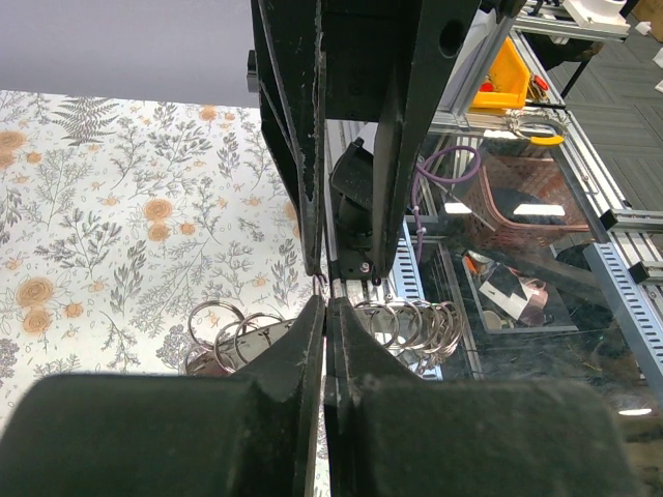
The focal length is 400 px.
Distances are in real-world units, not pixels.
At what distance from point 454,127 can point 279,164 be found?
0.737 metres

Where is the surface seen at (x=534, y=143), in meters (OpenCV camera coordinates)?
(0.416, -0.230, 0.831)

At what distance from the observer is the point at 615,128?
8.375ft

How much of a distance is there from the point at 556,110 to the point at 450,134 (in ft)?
1.012

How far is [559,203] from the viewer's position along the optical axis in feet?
2.451

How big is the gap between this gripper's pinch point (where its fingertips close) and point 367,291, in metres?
0.421

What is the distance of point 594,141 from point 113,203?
2737mm

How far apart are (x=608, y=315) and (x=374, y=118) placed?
627 millimetres

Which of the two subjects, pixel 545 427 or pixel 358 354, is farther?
pixel 358 354

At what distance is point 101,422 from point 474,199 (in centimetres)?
74.0

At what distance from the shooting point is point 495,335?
0.563m

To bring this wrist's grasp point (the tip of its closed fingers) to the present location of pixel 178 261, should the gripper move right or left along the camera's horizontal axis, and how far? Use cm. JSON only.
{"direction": "left", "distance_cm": 20.5}

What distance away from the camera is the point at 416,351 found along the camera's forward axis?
20.24 inches

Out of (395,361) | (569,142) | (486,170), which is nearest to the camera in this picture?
(395,361)

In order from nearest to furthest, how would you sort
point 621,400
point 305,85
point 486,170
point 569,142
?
point 305,85 < point 621,400 < point 486,170 < point 569,142

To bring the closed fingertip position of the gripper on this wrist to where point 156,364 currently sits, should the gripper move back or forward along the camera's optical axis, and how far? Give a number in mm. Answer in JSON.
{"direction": "forward", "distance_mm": 315}

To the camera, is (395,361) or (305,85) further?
(305,85)

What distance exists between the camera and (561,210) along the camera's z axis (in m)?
0.737

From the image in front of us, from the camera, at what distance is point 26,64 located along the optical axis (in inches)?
26.70

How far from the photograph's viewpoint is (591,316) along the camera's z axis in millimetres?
615

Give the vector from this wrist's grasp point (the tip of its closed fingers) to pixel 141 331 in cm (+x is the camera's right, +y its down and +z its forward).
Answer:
(-22.8, 7.5, 33.3)

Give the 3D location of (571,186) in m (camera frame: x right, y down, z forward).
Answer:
(0.464, -0.131, 0.780)

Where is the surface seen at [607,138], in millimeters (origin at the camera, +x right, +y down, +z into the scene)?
(1702, -720, 2475)

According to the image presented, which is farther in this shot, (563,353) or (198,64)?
(198,64)

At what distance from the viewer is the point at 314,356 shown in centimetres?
9.0

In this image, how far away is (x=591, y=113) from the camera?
261.0 cm

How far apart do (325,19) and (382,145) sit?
4.8 cm
